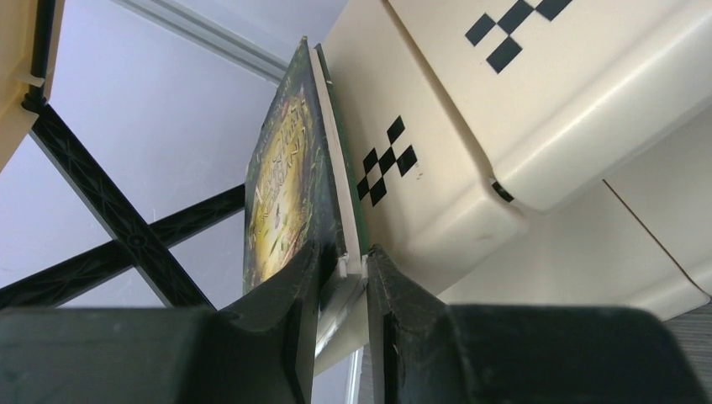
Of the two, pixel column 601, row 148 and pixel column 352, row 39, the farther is pixel column 352, row 39.
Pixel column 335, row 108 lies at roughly 0.203 metres from the camera.
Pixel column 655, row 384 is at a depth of 0.030 metres.
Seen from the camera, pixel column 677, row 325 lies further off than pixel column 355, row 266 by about 0.122 metres.
